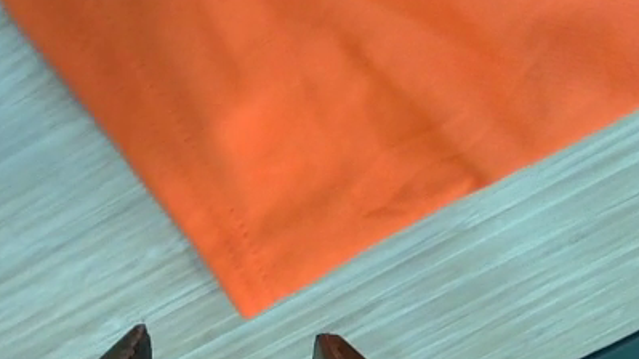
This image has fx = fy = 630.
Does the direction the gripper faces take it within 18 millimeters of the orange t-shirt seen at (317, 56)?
No.
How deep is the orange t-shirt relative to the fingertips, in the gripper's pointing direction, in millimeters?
69 millimeters.
